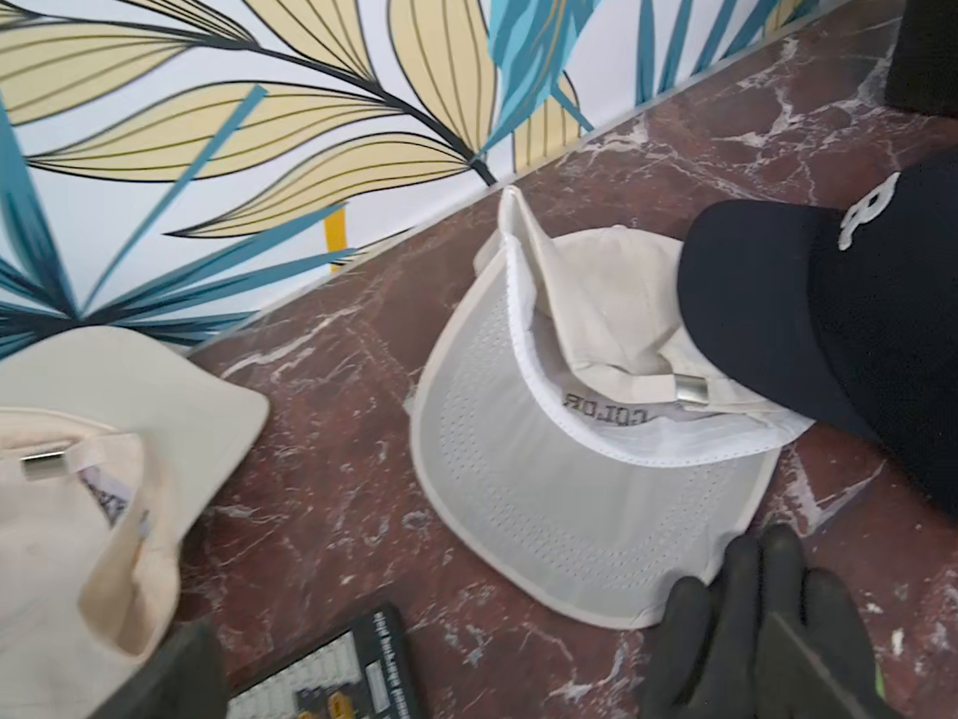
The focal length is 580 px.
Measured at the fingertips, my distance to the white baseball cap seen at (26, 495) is 39 cm.
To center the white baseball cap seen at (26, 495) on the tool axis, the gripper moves 29 cm to the left and 17 cm down.
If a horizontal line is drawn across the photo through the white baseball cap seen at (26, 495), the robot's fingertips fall below it.
